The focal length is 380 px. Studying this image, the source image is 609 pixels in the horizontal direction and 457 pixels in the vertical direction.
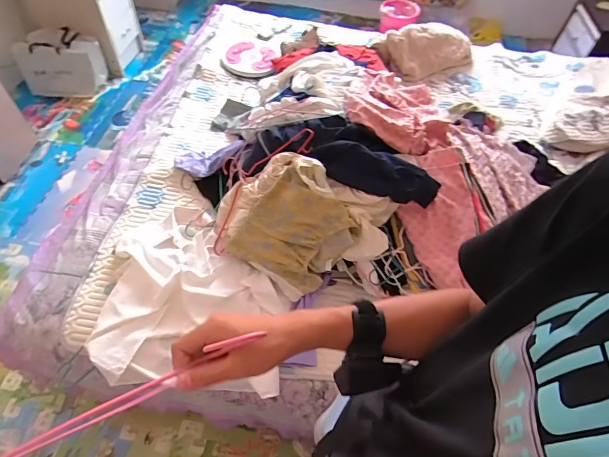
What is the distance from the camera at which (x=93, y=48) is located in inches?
83.84

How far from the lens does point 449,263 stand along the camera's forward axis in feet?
3.155

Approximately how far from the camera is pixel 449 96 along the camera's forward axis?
5.115 feet

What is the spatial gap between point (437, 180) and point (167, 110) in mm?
1056

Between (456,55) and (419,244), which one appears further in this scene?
(456,55)

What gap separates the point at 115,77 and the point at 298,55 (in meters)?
1.358

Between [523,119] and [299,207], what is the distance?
1099 mm

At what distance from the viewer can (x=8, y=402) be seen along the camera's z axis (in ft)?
4.143

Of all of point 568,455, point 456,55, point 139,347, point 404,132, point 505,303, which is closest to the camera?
point 568,455

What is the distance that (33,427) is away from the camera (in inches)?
47.99

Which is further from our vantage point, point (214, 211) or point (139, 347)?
point (214, 211)

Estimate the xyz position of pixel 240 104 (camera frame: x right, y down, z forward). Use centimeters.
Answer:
(-24.8, -47.8, 146.2)

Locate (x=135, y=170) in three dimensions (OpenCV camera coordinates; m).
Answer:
(-0.570, -0.197, 1.292)

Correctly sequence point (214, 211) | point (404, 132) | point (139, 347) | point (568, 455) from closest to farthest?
point (568, 455) → point (139, 347) → point (404, 132) → point (214, 211)

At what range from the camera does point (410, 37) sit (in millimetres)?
1565

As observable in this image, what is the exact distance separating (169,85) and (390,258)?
3.870 feet

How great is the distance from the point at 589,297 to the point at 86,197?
4.469ft

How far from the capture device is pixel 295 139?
104.4 centimetres

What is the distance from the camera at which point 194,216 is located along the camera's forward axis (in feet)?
3.881

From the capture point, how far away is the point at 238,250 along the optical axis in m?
1.050

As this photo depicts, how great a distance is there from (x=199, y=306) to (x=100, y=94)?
1.813 m

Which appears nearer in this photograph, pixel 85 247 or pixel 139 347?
pixel 139 347

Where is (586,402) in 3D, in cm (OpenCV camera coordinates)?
(14.9, 9.2, 20.4)
